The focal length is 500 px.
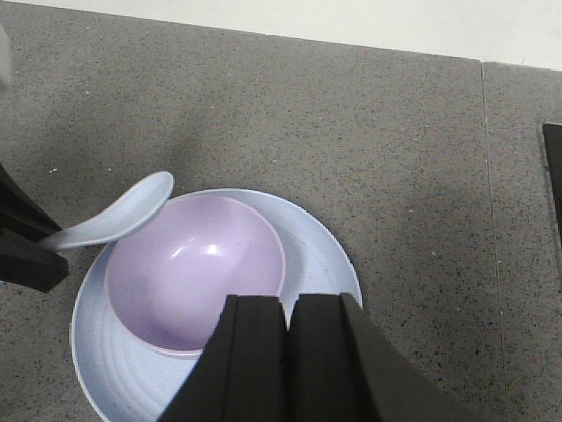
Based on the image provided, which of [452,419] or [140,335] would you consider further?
[140,335]

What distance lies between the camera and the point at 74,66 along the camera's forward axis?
0.605 metres

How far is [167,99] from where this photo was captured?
56.9cm

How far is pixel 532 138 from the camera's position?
535 millimetres

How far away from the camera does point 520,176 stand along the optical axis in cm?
50.3

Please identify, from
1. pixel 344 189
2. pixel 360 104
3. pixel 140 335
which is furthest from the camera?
pixel 360 104

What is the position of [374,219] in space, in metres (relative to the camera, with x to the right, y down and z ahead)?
(0.088, 0.008, 0.470)

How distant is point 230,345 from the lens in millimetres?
93

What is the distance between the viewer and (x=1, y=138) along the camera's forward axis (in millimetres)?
533

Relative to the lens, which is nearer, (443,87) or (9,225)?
(9,225)

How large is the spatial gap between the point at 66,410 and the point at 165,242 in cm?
14.0

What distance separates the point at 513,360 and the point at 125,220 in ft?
1.011

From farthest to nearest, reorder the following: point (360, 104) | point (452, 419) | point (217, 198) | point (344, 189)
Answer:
1. point (360, 104)
2. point (344, 189)
3. point (217, 198)
4. point (452, 419)

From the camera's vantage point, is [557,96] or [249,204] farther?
[557,96]

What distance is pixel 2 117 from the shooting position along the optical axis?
1.811ft

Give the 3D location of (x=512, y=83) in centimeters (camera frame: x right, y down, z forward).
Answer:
(27.3, -15.1, 58.8)

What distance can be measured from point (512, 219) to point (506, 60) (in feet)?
0.789

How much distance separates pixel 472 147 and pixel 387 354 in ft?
1.584

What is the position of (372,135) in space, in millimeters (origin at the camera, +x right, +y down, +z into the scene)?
(98, -81, 535)

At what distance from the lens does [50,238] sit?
0.976 ft

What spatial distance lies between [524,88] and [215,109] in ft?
1.181

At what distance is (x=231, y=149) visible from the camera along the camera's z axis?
52.2 centimetres

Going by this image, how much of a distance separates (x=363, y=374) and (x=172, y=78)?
1.837 feet
